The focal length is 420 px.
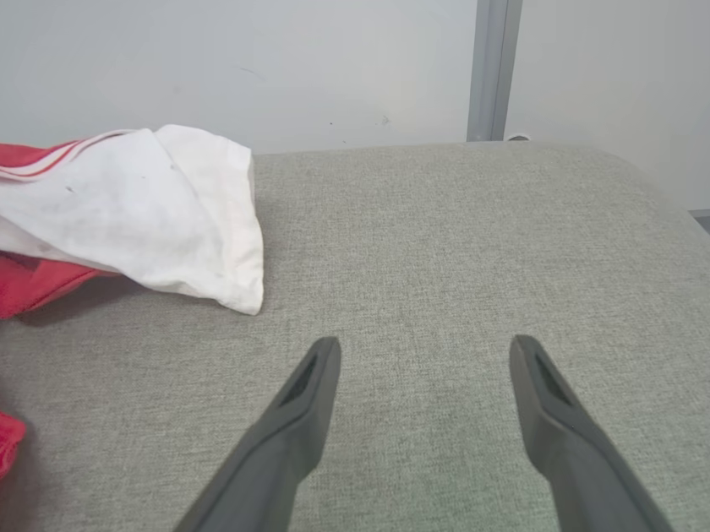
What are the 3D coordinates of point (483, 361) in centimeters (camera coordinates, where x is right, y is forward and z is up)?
(5.9, 18.4, -4.4)

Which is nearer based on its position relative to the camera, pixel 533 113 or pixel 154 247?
pixel 154 247

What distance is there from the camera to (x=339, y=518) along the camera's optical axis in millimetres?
148

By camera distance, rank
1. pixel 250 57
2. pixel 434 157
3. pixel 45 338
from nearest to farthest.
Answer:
pixel 45 338
pixel 434 157
pixel 250 57

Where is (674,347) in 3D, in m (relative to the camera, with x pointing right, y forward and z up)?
(0.156, 0.183, -0.040)

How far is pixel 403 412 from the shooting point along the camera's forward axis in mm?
171

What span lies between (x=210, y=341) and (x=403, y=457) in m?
0.105

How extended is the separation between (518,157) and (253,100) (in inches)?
11.91

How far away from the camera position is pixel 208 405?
0.601 ft

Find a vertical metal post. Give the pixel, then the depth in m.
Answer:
[494, 58], 0.517 m

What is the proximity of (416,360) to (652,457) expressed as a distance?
0.339 feet

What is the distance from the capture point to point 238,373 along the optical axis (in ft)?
0.630

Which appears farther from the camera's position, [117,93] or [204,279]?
[117,93]

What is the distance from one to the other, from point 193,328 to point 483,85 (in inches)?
19.24

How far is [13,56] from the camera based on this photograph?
44.4 centimetres

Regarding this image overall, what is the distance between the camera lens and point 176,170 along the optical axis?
0.691 ft

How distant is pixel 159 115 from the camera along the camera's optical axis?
0.490 metres

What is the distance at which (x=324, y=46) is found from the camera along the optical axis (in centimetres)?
44.9
